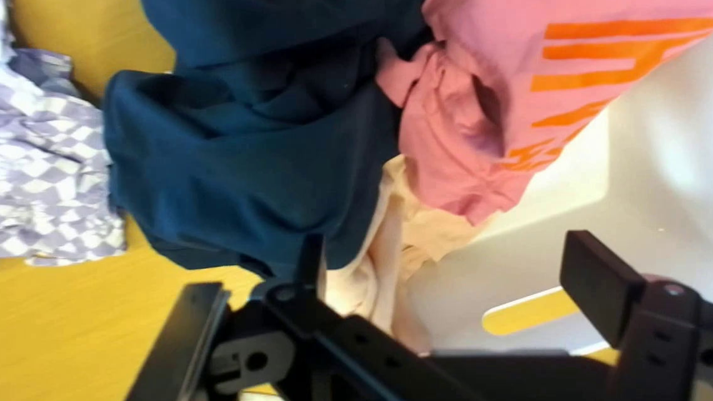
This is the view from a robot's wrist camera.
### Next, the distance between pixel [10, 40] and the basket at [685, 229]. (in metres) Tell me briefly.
I'd say 0.545m.

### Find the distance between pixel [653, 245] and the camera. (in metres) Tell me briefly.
I'd estimate 0.393m.

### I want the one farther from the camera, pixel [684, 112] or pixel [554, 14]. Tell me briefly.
Pixel [684, 112] is the more distant one.

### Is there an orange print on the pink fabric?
Yes, the pink fabric has an orange print on it.

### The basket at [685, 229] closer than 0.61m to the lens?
Yes.

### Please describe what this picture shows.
A robot gripper is positioned above several pieces of fabric, including dark blue, pink and checkered ones, lying on a yellow surface and in a white plastic container.

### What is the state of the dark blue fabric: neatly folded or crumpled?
Crumpled

